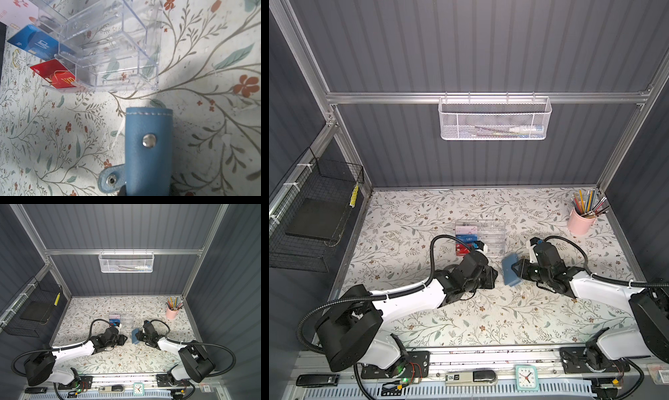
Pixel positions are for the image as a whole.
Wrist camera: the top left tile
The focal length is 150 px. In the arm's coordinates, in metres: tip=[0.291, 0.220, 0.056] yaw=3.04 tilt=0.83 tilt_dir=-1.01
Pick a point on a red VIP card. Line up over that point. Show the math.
Red VIP card: at (54, 75)
Spot straight below the gripper: (177, 176)
Offset right in the image ≈ -0.168 m
Offset up in the image ≈ 0.113 m
Image right, in the arm's axes = (cos(yaw), sin(yaw)) = (cos(3.04), sin(3.04)) = (-0.995, 0.101)
Image up, in the arm's axes = (-sin(yaw), cos(yaw)) = (-0.101, -0.995)
Move = offset right × image right + offset up × image up = -0.168 × (-0.995, 0.101) + 0.113 × (-0.101, -0.995) = (0.156, -0.129) m
New position = tip + move = (0.291, 0.220) + (0.156, -0.129) = (0.447, 0.091) m
Distance to move = √(0.156² + (-0.129)²) = 0.202 m
Lined up to begin with (within 0.02 m)? 0.202 ≥ 0.02, so no
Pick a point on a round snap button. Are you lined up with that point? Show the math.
Round snap button: at (149, 140)
Spot straight below the gripper: (177, 176)
Offset right in the image ≈ 0.015 m, ignoring height (the point only appears left of the landing spot because of the viewpoint)
Offset up in the image ≈ 0.032 m
Image right, in the arm's axes = (cos(yaw), sin(yaw)) = (cos(3.04), sin(3.04)) = (-0.995, 0.101)
Image up, in the arm's axes = (-sin(yaw), cos(yaw)) = (-0.101, -0.995)
Move = offset right × image right + offset up × image up = 0.015 × (-0.995, 0.101) + 0.032 × (-0.101, -0.995) = (-0.018, -0.030) m
New position = tip + move = (0.291, 0.220) + (-0.018, -0.030) = (0.273, 0.190) m
Distance to move = √((-0.018)² + (-0.030)²) = 0.035 m
Lined up (within 0.02 m)? 0.035 ≥ 0.02, so no
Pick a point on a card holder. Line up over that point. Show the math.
Card holder: at (147, 163)
Spot straight below the gripper: (177, 176)
Offset right in the image ≈ 0.014 m, ignoring height (the point only appears left of the landing spot because of the viewpoint)
Offset up in the image ≈ 0.022 m
Image right, in the arm's axes = (cos(yaw), sin(yaw)) = (cos(3.04), sin(3.04)) = (-0.995, 0.101)
Image up, in the arm's axes = (-sin(yaw), cos(yaw)) = (-0.101, -0.995)
Move = offset right × image right + offset up × image up = 0.014 × (-0.995, 0.101) + 0.022 × (-0.101, -0.995) = (-0.016, -0.020) m
New position = tip + move = (0.291, 0.220) + (-0.016, -0.020) = (0.275, 0.200) m
Distance to move = √((-0.016)² + (-0.020)²) = 0.026 m
Lined up to begin with (within 0.02 m)? 0.026 ≥ 0.02, so no
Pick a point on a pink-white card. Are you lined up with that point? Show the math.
Pink-white card: at (12, 10)
Spot straight below the gripper: (177, 176)
Offset right in the image ≈ -0.156 m
Offset up in the image ≈ 0.166 m
Image right, in the arm's axes = (cos(yaw), sin(yaw)) = (cos(3.04), sin(3.04)) = (-0.995, 0.101)
Image up, in the arm's axes = (-sin(yaw), cos(yaw)) = (-0.101, -0.995)
Move = offset right × image right + offset up × image up = -0.156 × (-0.995, 0.101) + 0.166 × (-0.101, -0.995) = (0.138, -0.181) m
New position = tip + move = (0.291, 0.220) + (0.138, -0.181) = (0.429, 0.039) m
Distance to move = √(0.138² + (-0.181)²) = 0.228 m
Lined up (within 0.02 m)? 0.228 ≥ 0.02, so no
